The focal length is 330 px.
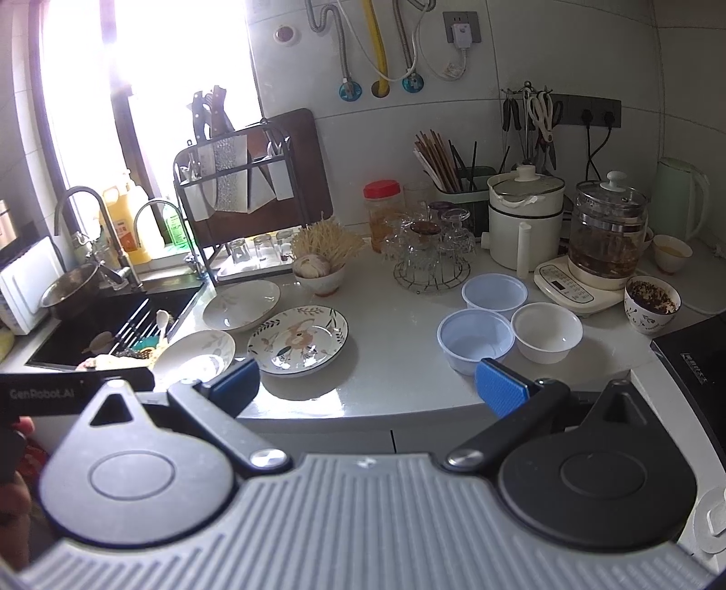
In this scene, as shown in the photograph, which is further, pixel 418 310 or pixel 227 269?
pixel 227 269

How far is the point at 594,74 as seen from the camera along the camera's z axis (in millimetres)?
663

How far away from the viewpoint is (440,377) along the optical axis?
0.485 m

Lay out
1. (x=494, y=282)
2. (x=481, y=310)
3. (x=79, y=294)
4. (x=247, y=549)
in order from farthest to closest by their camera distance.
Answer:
1. (x=79, y=294)
2. (x=494, y=282)
3. (x=481, y=310)
4. (x=247, y=549)

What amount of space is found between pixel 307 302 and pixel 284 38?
2.158 feet

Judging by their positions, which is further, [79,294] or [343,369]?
[79,294]

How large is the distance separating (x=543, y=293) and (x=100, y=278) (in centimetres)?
137.2

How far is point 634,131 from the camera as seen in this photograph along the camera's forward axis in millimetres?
730

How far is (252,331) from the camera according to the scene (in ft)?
2.135

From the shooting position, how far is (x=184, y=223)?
841 millimetres

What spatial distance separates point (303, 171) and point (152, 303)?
63.5 cm

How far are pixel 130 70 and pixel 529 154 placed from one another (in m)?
1.270

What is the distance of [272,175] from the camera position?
2.368 ft

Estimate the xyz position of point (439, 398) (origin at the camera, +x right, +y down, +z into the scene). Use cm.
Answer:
(10.5, 17.2, 45.1)

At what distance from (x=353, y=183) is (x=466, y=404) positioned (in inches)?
25.31

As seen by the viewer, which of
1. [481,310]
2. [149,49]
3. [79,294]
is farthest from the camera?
[79,294]

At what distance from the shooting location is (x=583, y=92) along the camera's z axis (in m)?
0.699

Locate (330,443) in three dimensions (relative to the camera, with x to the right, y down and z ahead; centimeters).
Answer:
(-5.7, 26.2, 48.3)

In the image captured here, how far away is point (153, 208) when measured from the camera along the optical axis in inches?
40.35

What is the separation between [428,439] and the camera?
1.526 ft

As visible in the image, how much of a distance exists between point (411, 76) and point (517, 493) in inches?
33.88

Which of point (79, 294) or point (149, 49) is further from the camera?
point (79, 294)

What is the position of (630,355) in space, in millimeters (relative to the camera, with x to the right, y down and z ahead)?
(439, 129, 420)
